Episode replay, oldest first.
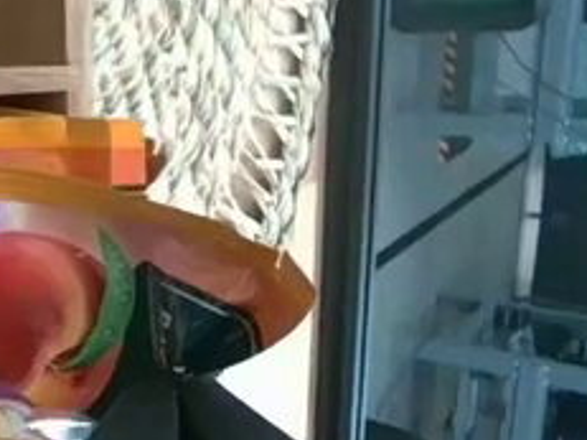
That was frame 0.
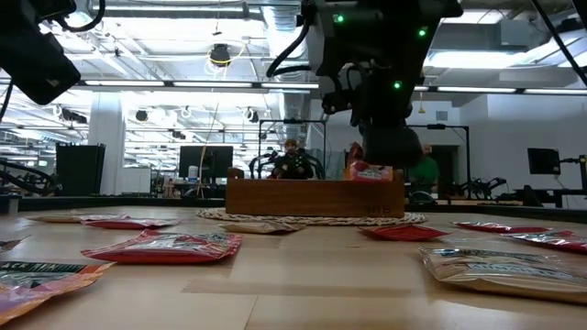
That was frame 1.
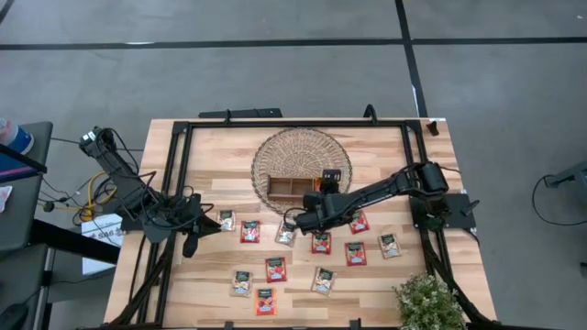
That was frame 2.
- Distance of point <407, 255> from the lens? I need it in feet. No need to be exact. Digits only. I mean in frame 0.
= 10
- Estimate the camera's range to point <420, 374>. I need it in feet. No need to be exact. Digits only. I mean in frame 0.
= 11
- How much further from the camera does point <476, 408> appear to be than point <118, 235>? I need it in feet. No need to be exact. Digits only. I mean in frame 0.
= 11
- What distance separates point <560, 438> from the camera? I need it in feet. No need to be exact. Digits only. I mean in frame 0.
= 10
